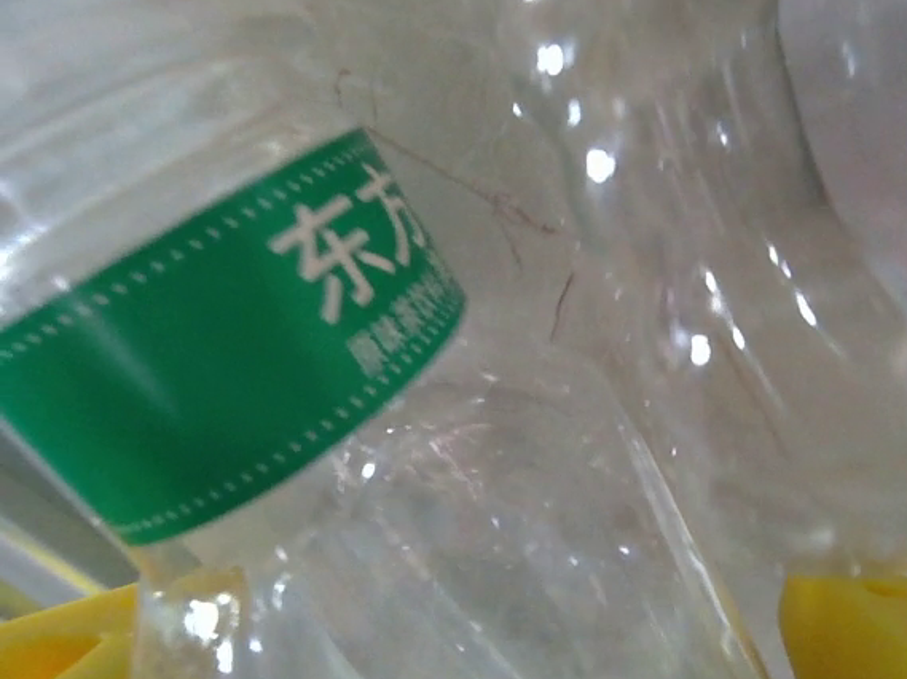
1. Tell me how far into the scene the bottle at pixel (399,523) sits, measured from the camera. Use a full sentence.
The estimated depth of the bottle at pixel (399,523) from the camera is 4.0 in.
2. Is the bottle at pixel (399,523) to the gripper's left or to its right? Use a full sentence.
Compared with the jaws, the bottle at pixel (399,523) is off to the left.
